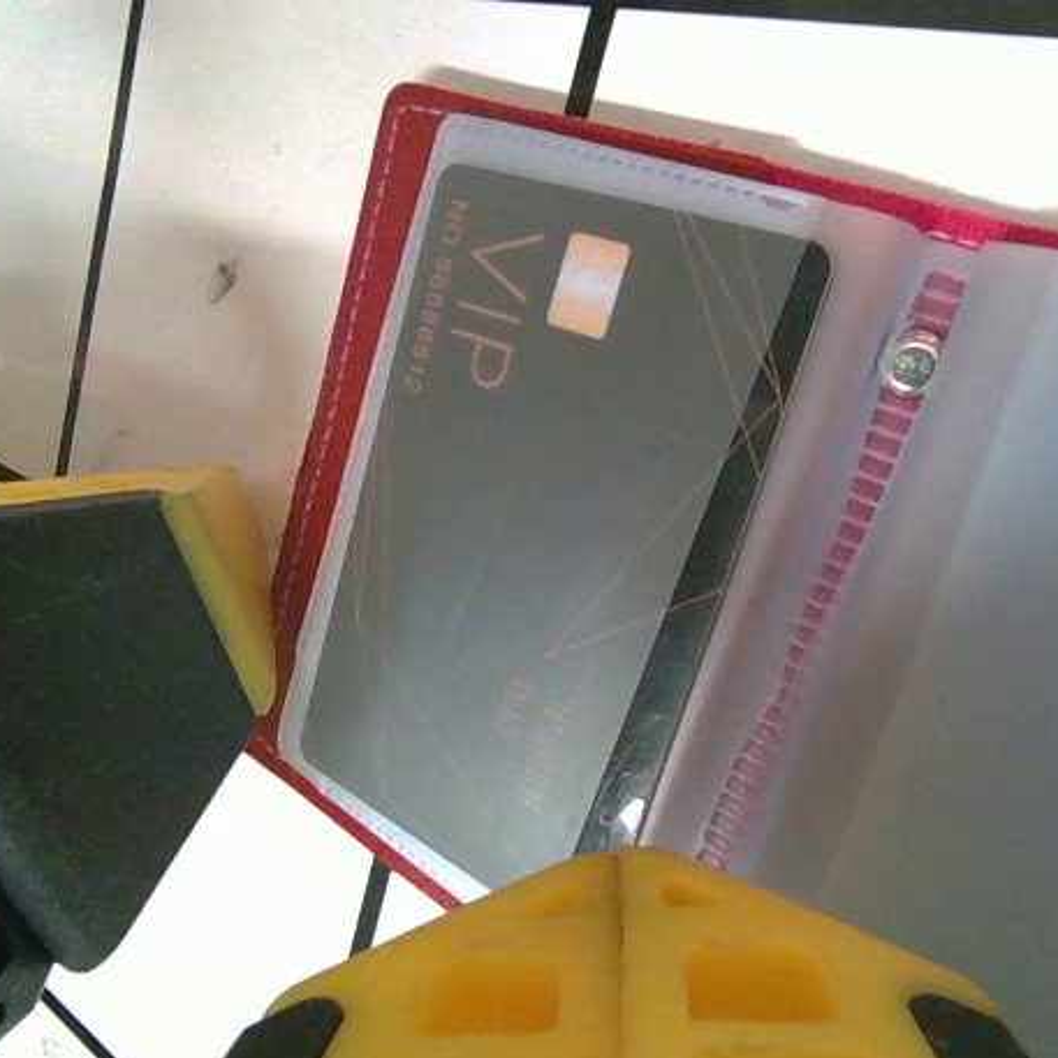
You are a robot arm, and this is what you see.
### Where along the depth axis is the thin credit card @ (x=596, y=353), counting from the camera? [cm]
Roughly 10.7cm.

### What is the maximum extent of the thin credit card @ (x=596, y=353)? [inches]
Roughly 3.4in.

